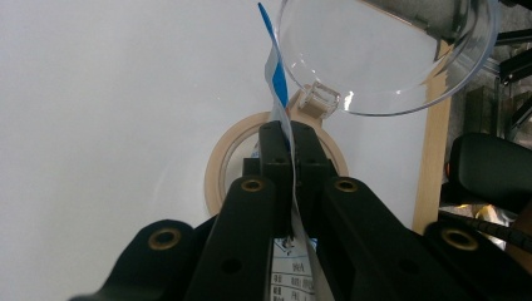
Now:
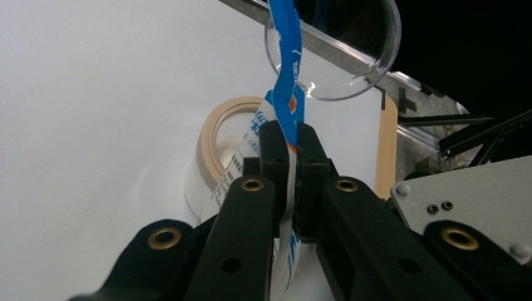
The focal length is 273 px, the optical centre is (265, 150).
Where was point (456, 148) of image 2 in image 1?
[521, 71]
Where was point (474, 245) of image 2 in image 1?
on the gripper
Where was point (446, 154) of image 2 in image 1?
[506, 80]
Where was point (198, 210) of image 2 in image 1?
hidden
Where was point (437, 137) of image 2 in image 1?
[498, 59]
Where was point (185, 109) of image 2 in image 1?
[195, 102]
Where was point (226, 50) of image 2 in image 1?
[237, 13]
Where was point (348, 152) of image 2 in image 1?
[389, 128]
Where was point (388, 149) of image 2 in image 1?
[439, 117]
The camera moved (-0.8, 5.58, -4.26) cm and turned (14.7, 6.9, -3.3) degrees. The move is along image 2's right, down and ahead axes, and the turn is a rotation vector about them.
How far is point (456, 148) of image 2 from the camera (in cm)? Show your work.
In image 1: (521, 71)
Lens distortion: small
Without the rotation = (521, 71) rotated by (-14.7, -6.9, 3.3) degrees = (460, 159)
Shift in y = 159 - 148 = 11 px
Pixels from centre = 159 - 150 = 9 px
Depth = (focal length · move down - pixels from centre · move ahead) / shift = (273 · 5.58 - 9 · (-4.26)) / 11 = (1523.34 - (-38.34)) / 11 = 1561.68 / 11 = 142.0 cm
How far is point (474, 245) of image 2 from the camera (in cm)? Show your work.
In image 1: it moves with the camera, so can't triangulate
Depth ≈ 5.9 cm
